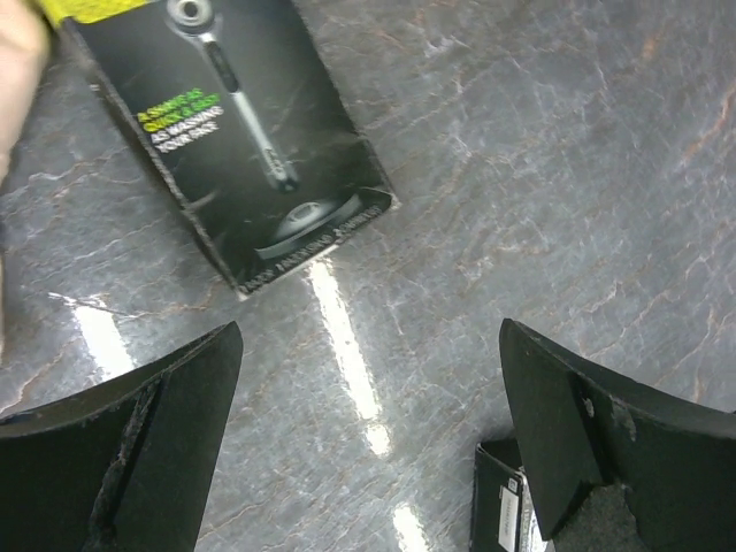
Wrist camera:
> What distance lies between the white label at pixel 506,506 and the tips of the gripper?
8.8 inches away.
